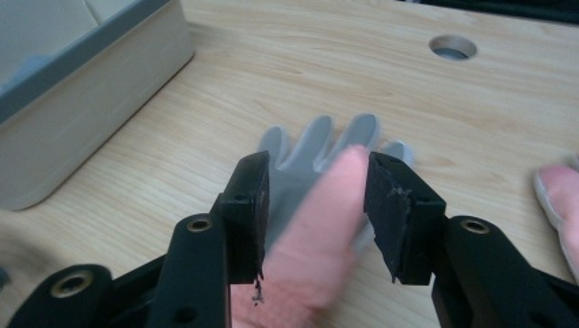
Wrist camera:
> The glove at x=314, y=140 — depth? [centimeters] Roughly is fine.
23 centimeters.
> Camera distance of the surface at x=425, y=161? [centimeters] Roughly is fine.
24 centimeters.
> Taking the surface at x=422, y=245 as the reference, how far behind it is the surface at x=500, y=200 in depth? [centimeters] Roughly is fine.
14 centimeters.
> Estimate depth: the surface at x=421, y=209. [centimeters] Roughly is fine.
7 centimeters.
> How much distance separates the camera from the surface at x=376, y=213? [centimeters] Roughly is fine.
9 centimeters.
> What's the range from the camera to the surface at x=18, y=161? [centimeters] Roughly is fine.
21 centimeters.
